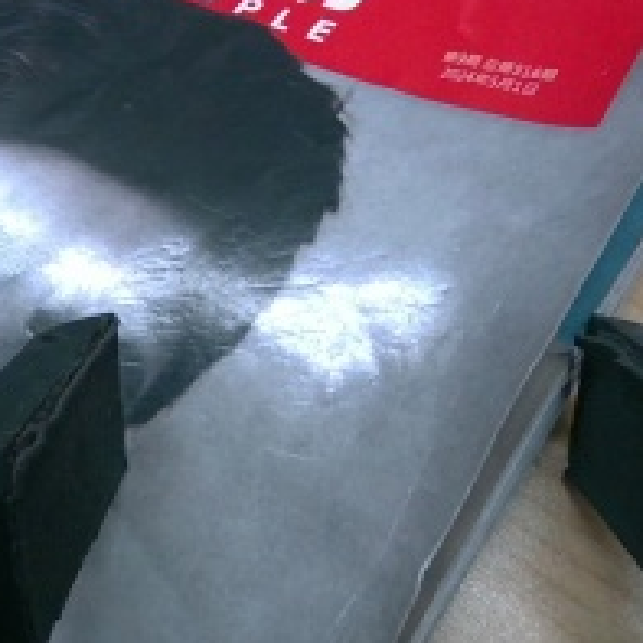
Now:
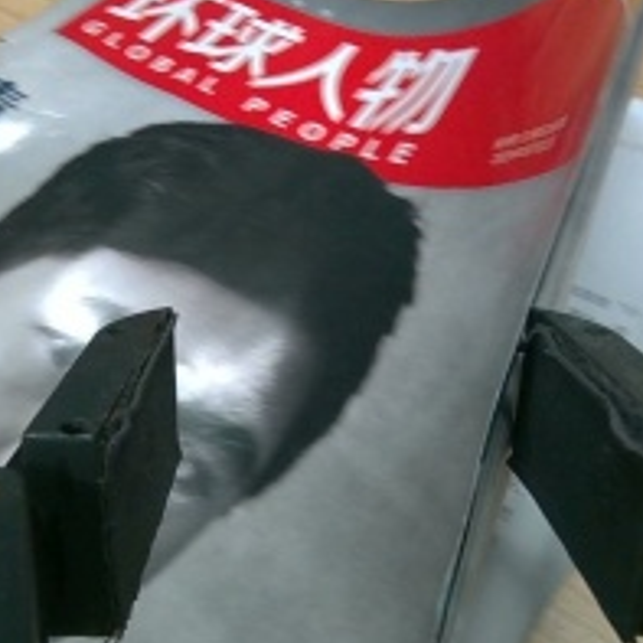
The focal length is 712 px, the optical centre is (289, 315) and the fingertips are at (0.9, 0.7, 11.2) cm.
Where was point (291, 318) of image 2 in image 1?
[184, 212]
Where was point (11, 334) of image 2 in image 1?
out of view
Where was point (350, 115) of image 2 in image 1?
out of view
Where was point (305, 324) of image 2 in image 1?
[201, 220]
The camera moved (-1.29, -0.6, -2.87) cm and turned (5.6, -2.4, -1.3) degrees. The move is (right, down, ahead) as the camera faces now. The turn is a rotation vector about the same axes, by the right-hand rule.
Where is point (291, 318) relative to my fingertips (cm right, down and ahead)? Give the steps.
In image 1: (184, 212)
Lens distortion: small
With the camera's turn undone = (184, 212) rotated by (-5.6, 2.4, 1.3) degrees = (217, 281)
Shift in x = 217 - 291 = -74 px
Pixels from centre = 217 - 289 = -72 px
Depth = (focal length × move right - pixels from centre × move ahead) / shift = (712 × (-1.29) - (-72) × (-2.87)) / (-74) = (-918.48 - 206.64) / (-74) = -1125.12 / (-74) = 15.2 cm
Right of the camera = (x - centre x) × depth / focal length = (291 - 289) × 15.2 / 712 = 0.0 cm
Down from the camera = (y - centre y) × depth / focal length = (318 - 315) × 15.2 / 712 = 0.1 cm
From the fingertips = (right, down, depth) - fingertips = (0.0, 0.1, 15.2) - (0.9, 0.7, 11.2) = (-0.9, -0.6, 4.0) cm
Would closing now pinch that exact spot? no
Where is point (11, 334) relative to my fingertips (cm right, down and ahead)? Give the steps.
In image 1: out of view, so can't triangulate
Depth by eye ≈ 15.6 cm
Right of the camera = (x - centre x) × depth / focal length = (11 - 289) × 15.6 / 712 = -6.1 cm
Down from the camera = (y - centre y) × depth / focal length = (334 - 315) × 15.6 / 712 = 0.4 cm
From the fingertips = (right, down, depth) - fingertips = (-6.1, 0.4, 15.6) - (0.9, 0.7, 11.2) = (-7.0, -0.3, 4.4) cm
Would closing now pinch that exact spot? no
